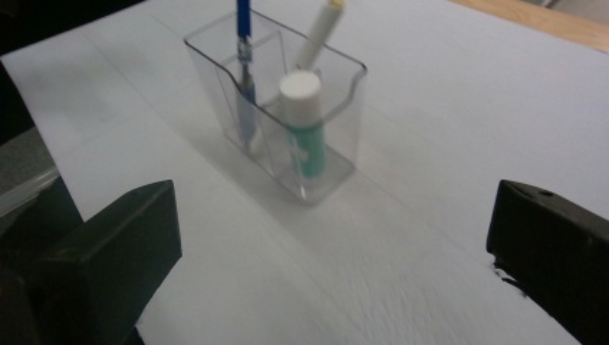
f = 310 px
Of the pair the holder at (x=338, y=135) and the spot at (x=56, y=61), the one farther out is the spot at (x=56, y=61).
Seen from the camera, the spot at (x=576, y=170) lies at a depth of 254 millimetres.
The estimated depth of the spot at (x=388, y=311) from the camera is 204 millimetres.
The z-distance from the camera to the spot at (x=468, y=17) is 395 millimetres.
Of the spot at (x=491, y=69) and the spot at (x=270, y=28), the one nearer the lens is the spot at (x=270, y=28).
The picture puts the spot at (x=476, y=89) at a depth of 318 millimetres.
